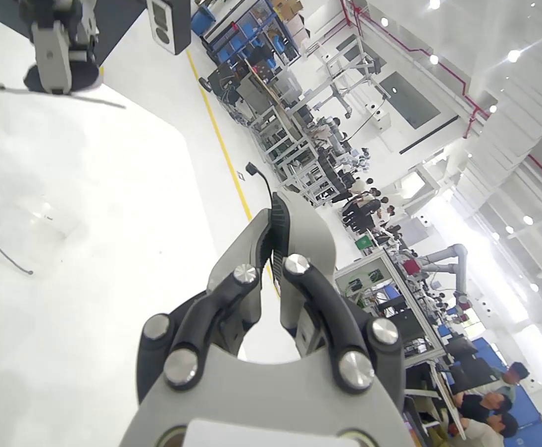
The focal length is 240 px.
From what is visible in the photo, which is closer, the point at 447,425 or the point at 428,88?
the point at 447,425

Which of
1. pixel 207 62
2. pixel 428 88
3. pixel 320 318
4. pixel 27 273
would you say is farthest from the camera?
pixel 428 88

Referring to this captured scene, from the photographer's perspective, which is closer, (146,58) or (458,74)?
(146,58)

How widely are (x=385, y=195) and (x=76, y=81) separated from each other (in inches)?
267.47

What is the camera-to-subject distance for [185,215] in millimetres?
646

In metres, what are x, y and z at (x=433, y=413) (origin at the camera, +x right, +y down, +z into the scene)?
(1.650, 1.923, 2.388)

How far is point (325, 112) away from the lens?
548.3cm

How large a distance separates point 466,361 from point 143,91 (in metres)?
4.256

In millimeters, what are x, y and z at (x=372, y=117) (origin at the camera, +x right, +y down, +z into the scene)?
(2627, -2722, 5911)

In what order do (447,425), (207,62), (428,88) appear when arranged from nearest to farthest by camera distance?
(447,425)
(207,62)
(428,88)

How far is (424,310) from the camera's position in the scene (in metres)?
2.690

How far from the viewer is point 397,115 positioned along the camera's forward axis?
5.861 metres

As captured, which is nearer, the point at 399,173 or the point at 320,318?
the point at 320,318

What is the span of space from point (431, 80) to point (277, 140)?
13.437 feet

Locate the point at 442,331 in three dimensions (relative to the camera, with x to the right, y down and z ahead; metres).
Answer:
(2.060, 1.296, 2.876)

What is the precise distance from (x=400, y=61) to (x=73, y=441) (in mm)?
7737

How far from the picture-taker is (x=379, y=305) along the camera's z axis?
3.232 meters

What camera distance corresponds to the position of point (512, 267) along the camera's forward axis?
5.293 metres

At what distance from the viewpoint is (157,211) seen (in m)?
0.562

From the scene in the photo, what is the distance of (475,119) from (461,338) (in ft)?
15.430

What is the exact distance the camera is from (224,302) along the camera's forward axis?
79 millimetres

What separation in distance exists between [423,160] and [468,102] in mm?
1515

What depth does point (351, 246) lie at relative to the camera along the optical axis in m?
6.126
